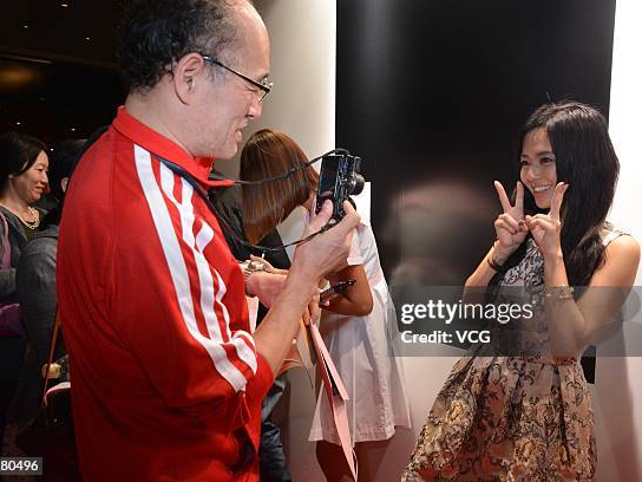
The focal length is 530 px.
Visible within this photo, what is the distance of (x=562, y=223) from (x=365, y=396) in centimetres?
105

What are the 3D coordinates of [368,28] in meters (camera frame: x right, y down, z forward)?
(0.17, -0.75, 1.86)

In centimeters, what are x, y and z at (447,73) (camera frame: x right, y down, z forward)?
(41, -53, 169)

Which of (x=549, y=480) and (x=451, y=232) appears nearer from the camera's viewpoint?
(x=549, y=480)

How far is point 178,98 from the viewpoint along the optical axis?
0.92 meters

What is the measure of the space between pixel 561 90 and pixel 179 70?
1.10m

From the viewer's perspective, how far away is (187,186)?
2.95 feet

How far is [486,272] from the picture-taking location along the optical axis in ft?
5.48

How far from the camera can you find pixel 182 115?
92 cm

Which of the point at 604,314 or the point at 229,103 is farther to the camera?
the point at 604,314

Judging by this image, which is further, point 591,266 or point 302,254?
point 591,266

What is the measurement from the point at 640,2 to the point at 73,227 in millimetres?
1488

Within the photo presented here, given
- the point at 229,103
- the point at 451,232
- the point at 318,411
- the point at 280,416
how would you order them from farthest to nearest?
the point at 280,416
the point at 318,411
the point at 451,232
the point at 229,103

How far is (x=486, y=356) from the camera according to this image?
1638 mm

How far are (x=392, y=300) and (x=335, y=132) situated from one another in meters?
0.69

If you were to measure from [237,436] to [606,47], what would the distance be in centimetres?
136

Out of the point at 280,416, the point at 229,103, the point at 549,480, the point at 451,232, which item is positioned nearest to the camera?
the point at 229,103

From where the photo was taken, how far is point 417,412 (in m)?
2.11

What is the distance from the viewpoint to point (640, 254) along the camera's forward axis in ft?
4.79

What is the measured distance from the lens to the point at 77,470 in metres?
1.44

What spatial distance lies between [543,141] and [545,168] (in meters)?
0.08

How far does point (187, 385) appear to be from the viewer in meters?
0.83

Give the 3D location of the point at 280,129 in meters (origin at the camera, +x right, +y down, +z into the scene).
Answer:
(-0.19, -0.52, 2.44)
